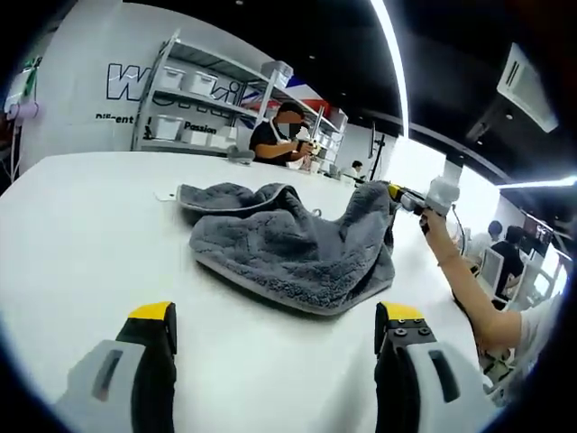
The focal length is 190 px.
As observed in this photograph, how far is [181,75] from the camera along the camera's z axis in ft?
4.371

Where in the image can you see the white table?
(81, 234)

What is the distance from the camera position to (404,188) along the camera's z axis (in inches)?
15.45

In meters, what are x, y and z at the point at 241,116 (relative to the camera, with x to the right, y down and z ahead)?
(-0.649, -1.599, 2.674)

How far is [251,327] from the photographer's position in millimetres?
129

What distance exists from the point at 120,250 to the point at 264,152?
4.289ft

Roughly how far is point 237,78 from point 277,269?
3066mm

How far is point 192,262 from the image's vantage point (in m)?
0.177

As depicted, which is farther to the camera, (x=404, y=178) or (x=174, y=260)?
(x=404, y=178)

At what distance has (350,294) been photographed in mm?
183

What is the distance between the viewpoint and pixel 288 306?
0.533 ft

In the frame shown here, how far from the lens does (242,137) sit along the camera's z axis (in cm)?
164.8

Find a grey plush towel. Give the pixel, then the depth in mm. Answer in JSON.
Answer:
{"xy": [288, 244], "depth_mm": 225}

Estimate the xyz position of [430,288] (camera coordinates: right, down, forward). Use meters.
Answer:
(0.279, 0.132, 0.258)

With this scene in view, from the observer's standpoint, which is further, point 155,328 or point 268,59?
point 268,59

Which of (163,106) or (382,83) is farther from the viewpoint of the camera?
(382,83)

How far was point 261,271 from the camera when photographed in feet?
0.553

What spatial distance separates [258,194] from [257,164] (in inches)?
34.02

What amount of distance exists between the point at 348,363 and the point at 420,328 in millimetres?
77
